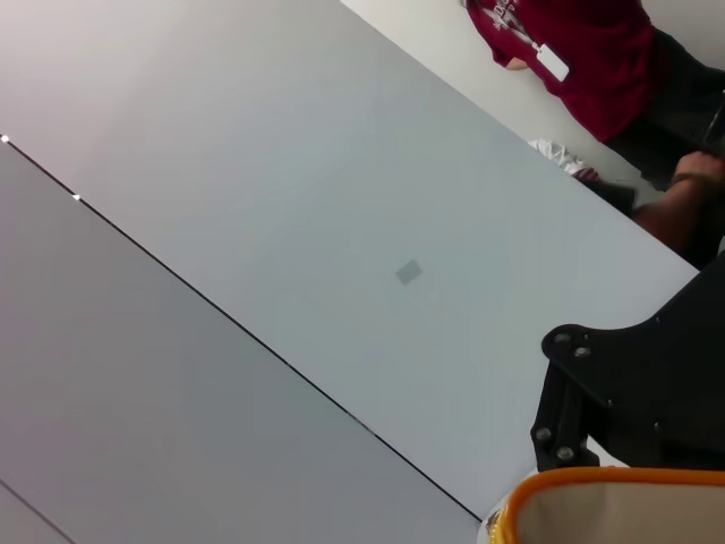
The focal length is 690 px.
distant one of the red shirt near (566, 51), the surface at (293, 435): the red shirt near (566, 51)
